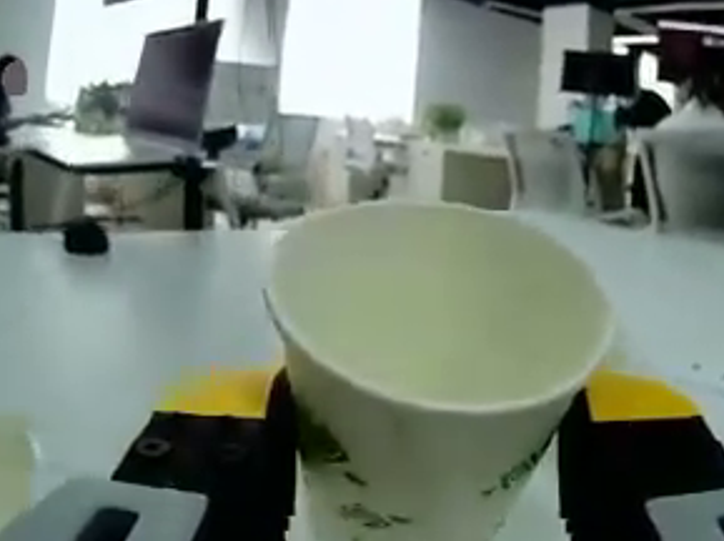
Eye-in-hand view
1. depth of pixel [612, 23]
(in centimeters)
Looking through the camera, pixel [612, 23] is about 539.8 cm away.
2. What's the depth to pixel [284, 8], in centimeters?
The z-distance from the camera to pixel [284, 8] is 478.9 cm.
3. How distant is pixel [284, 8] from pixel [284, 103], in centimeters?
The straight-line distance between pixel [284, 103] and pixel [284, 8] is 97.0 cm.
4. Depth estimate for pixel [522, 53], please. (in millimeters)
In this image, the depth of pixel [522, 53] is roughly 5905 mm.
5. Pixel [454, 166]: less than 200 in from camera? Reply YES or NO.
YES
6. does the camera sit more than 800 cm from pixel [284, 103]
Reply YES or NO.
NO
